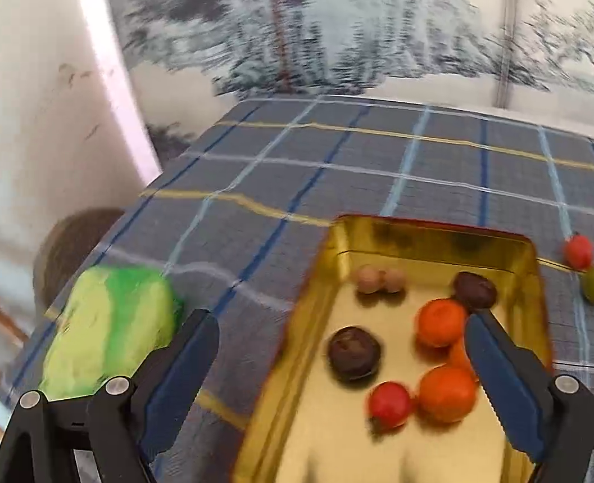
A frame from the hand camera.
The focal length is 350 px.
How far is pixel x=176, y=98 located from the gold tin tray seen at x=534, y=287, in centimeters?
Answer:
Roughly 92.4 centimeters in a straight line.
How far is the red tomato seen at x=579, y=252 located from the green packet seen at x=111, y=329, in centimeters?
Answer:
Roughly 40.9 centimeters in a straight line.
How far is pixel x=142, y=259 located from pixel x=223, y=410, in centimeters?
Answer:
Roughly 21.4 centimeters in a straight line.
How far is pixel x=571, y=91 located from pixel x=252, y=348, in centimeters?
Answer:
Roughly 78.7 centimeters in a straight line.
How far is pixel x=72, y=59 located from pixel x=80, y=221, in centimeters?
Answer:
Roughly 45.9 centimeters in a straight line.
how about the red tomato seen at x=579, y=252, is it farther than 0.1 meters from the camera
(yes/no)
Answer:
yes
